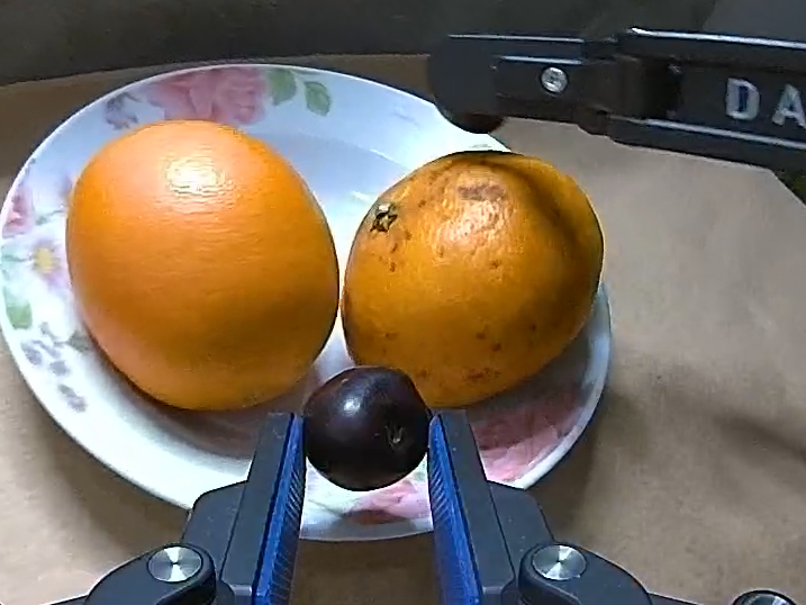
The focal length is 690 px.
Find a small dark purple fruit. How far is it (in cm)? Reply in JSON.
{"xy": [368, 425], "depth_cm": 11.5}
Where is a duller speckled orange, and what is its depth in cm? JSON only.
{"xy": [471, 276], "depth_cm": 15.4}
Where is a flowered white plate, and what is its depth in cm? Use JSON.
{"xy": [17, 245], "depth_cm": 16.7}
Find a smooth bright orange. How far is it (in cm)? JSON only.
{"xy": [200, 264], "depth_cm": 14.2}
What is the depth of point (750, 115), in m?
0.09
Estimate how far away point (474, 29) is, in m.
0.32
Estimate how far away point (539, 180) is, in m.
0.17
